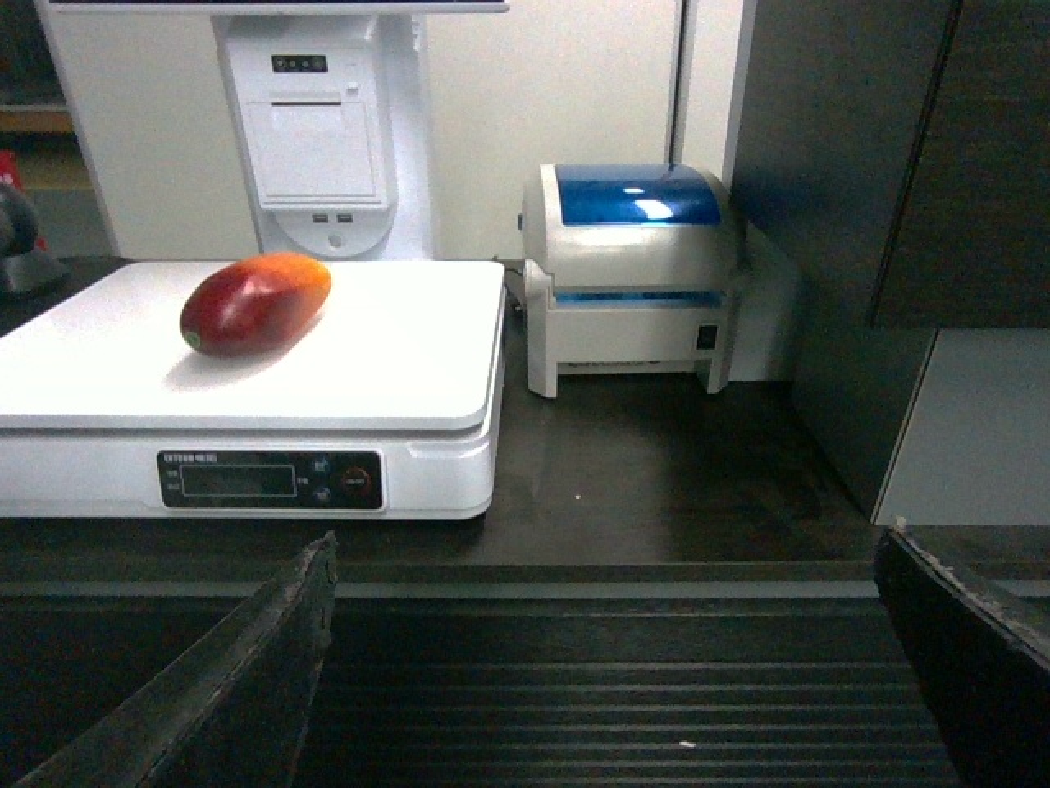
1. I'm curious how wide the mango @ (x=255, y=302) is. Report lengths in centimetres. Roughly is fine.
around 7 cm
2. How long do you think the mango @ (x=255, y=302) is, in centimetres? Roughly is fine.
around 9 cm
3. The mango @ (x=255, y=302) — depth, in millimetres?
around 403 mm
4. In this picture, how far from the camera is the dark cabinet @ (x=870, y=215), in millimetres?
around 290 mm
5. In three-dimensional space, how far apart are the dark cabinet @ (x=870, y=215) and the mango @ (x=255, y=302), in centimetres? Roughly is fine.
around 34 cm
